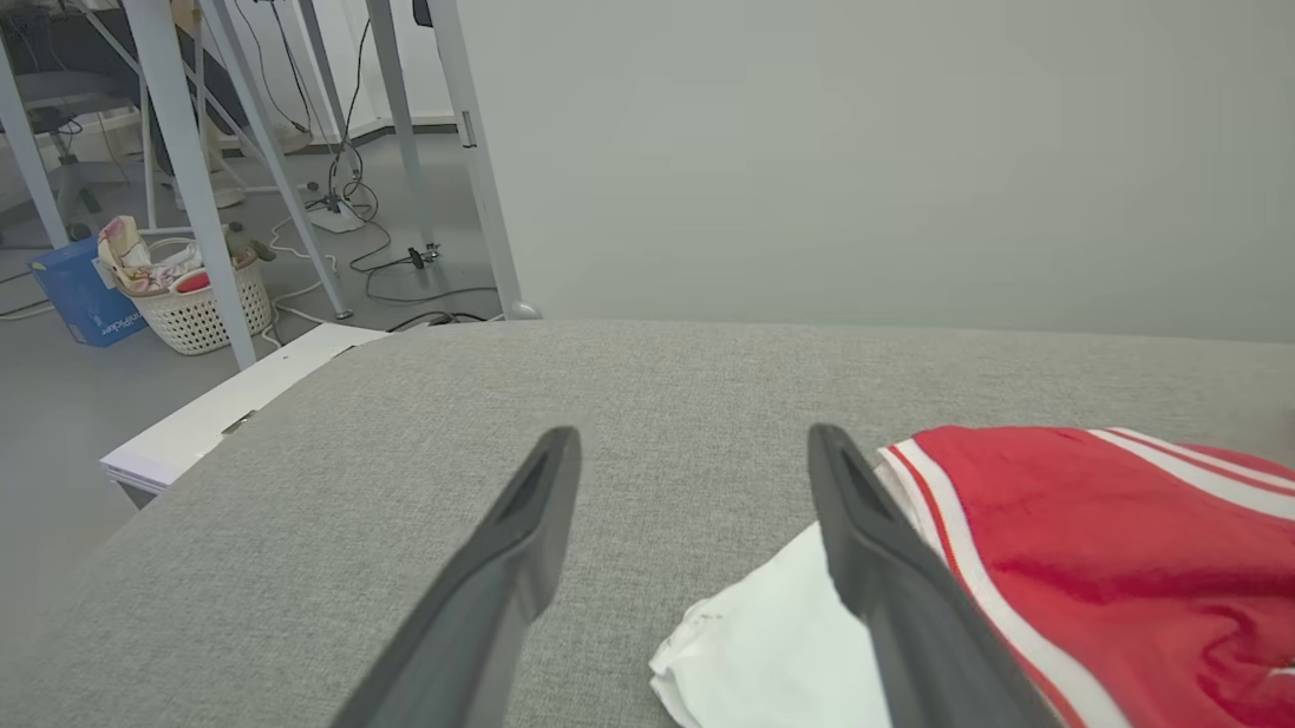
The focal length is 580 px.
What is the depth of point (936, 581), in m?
0.07
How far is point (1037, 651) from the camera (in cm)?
17.1
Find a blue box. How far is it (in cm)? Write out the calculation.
Location: (100, 316)
Edges: (58, 249), (115, 341)
Size in pixels = sqrt((115 - 58)**2 + (341 - 249)**2) = 108 px
Physical size ~ 21.1 cm
Distance = focal length * physical size / size in pixels = 580 * 21.1 / 108 = 113.3 cm
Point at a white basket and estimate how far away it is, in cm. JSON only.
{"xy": [180, 314], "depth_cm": 110.0}
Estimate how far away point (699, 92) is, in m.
0.52
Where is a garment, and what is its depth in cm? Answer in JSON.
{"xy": [1192, 585], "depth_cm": 17.6}
